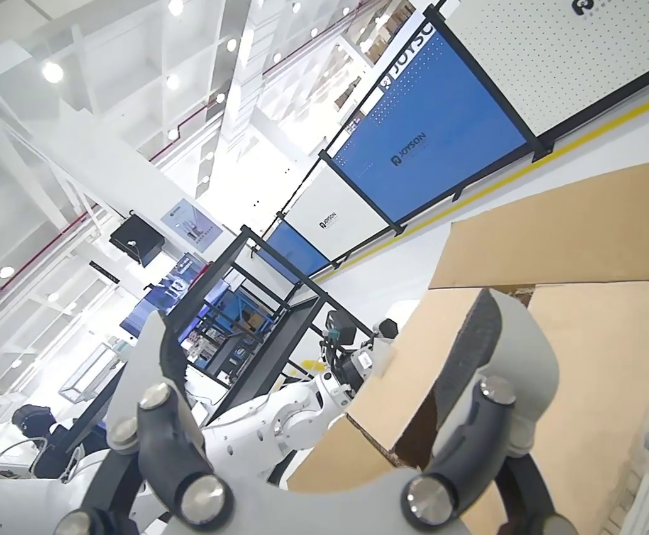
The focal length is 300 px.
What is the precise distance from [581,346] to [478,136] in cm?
237.5

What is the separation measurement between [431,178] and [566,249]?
2512mm

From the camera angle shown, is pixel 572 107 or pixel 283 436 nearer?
pixel 283 436

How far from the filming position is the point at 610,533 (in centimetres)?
15.0

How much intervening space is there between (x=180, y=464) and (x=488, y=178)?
9.358 ft

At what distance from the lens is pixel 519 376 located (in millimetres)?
73

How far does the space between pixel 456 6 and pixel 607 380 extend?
238.5cm

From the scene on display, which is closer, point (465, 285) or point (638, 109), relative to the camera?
point (465, 285)

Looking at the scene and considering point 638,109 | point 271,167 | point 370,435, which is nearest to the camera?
point 370,435

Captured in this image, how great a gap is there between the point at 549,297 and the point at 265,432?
1.394 feet

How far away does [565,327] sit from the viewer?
10.01 inches

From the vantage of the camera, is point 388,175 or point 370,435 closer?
point 370,435

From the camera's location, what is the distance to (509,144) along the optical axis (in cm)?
212.7

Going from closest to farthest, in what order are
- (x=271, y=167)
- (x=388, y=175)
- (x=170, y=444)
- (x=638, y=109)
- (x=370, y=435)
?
1. (x=170, y=444)
2. (x=370, y=435)
3. (x=638, y=109)
4. (x=388, y=175)
5. (x=271, y=167)

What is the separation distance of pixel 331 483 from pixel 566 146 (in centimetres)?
238.2

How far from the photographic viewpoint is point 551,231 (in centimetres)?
33.6

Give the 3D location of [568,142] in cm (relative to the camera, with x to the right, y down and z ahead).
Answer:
(154.6, -79.4, 187.7)

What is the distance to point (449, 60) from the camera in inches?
75.62

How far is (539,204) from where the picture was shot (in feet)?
1.225

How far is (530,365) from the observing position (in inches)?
2.89

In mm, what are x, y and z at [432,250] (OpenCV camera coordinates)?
(822, -107, 2377)

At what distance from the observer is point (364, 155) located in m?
2.781

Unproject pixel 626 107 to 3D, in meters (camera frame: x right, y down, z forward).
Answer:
(1.707, -0.909, 1.606)
